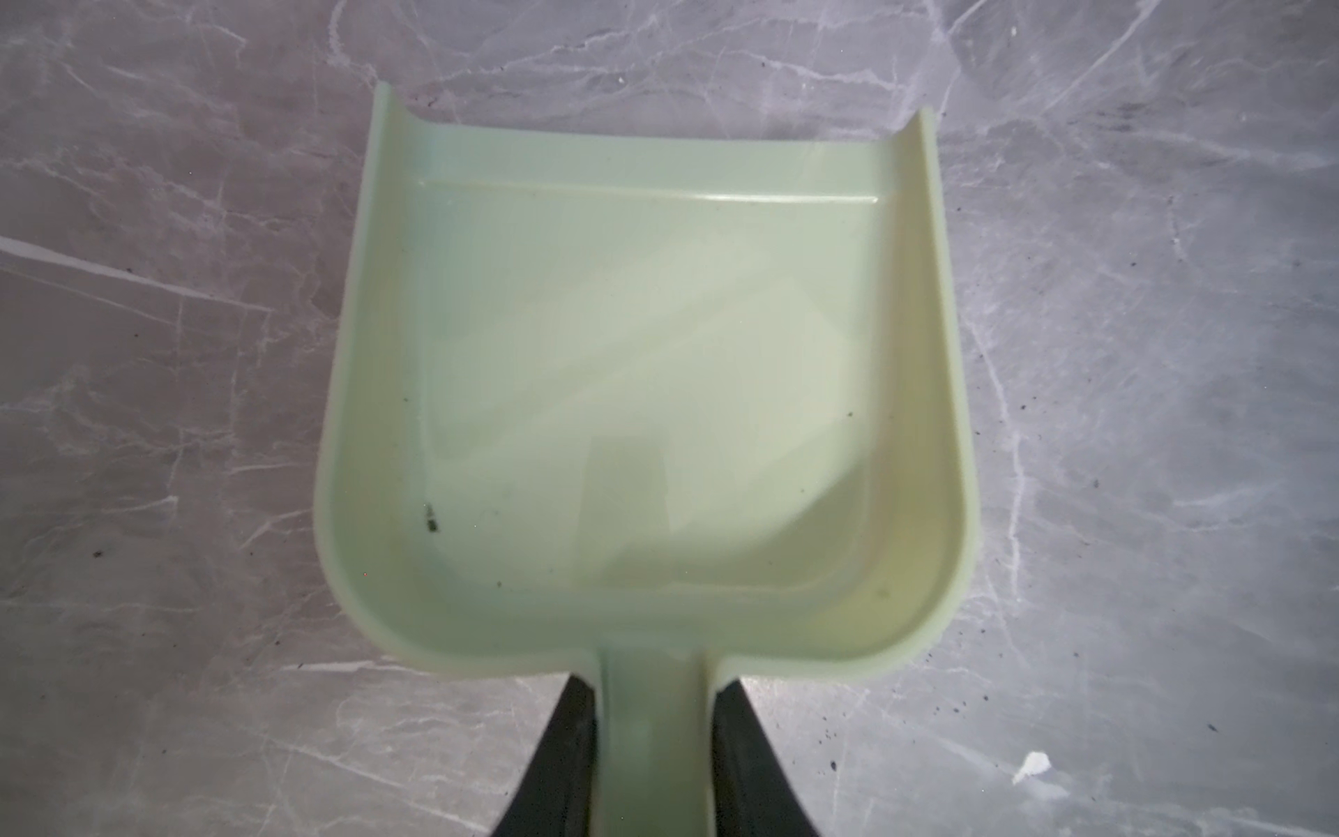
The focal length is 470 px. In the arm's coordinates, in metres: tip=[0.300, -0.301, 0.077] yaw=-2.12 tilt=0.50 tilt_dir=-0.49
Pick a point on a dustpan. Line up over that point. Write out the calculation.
Dustpan: at (648, 483)
Where the gripper would land: (648, 680)
Error right in the picture ≈ 0.001 m
Error up in the picture ≈ 0.036 m
Picture right, in the arm's axes = (cos(yaw), sin(yaw)) = (cos(-2.12), sin(-2.12)) = (-0.522, -0.853)
Picture up, in the arm's axes = (-sin(yaw), cos(yaw)) = (0.853, -0.522)
Move = error right * picture right + error up * picture up = 0.001 * (-0.522, -0.853) + 0.036 * (0.853, -0.522) = (0.030, -0.020) m
Goal = tip + move = (0.300, -0.301) + (0.030, -0.020) = (0.330, -0.321) m
Distance to move = sqrt(0.030^2 + (-0.020)^2) = 0.036 m
Already lined up (within 0.02 m)? 0.036 >= 0.02, so no
